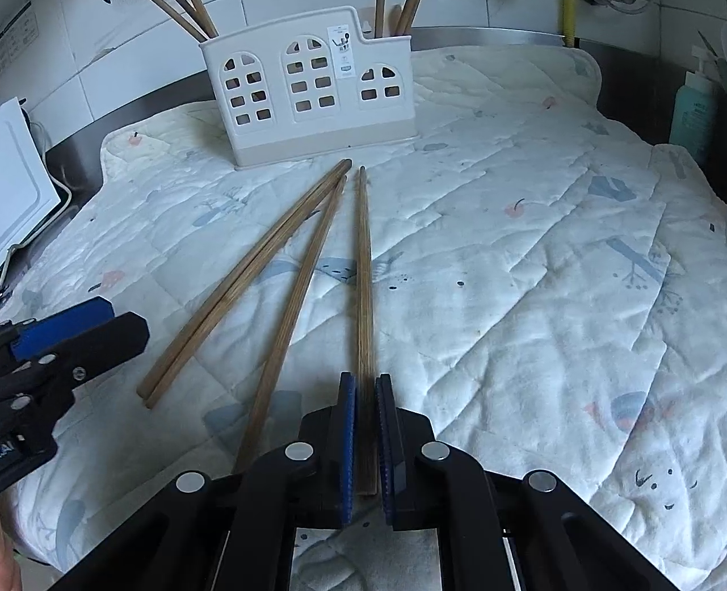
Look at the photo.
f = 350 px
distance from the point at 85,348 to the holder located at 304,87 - 28 cm
